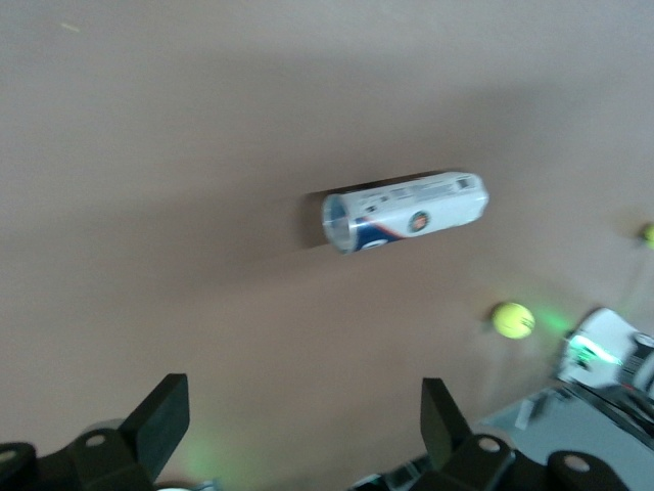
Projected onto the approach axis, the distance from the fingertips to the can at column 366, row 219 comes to 29.8cm.
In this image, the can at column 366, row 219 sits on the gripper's right.
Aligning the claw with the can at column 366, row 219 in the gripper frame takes 5.1cm right and 7.1cm up.
